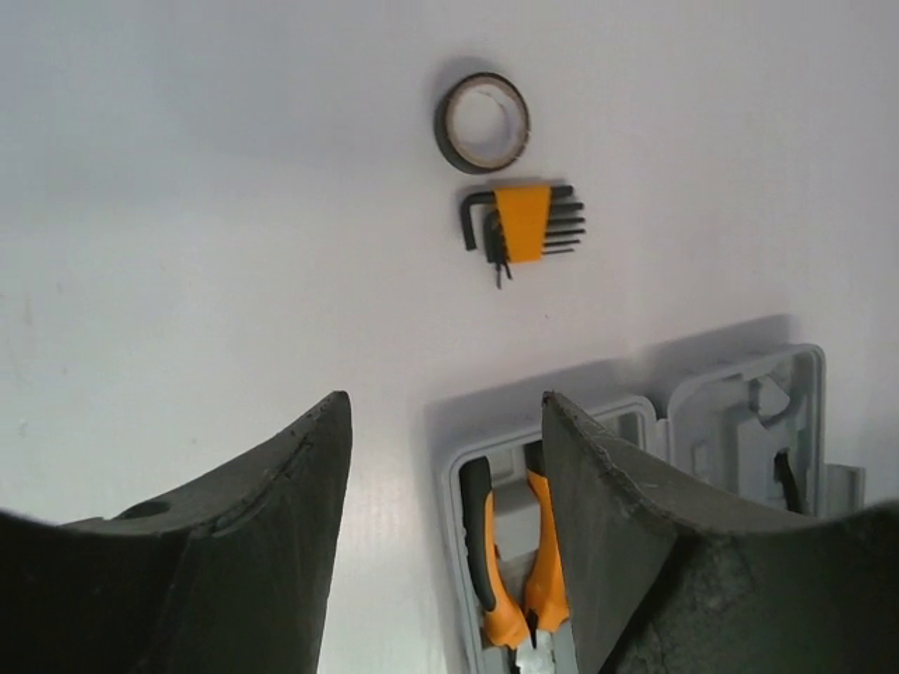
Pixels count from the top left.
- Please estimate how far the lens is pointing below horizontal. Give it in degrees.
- 67°.
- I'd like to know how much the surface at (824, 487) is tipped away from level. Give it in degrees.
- 47°.
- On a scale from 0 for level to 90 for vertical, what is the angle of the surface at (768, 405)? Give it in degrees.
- 7°.
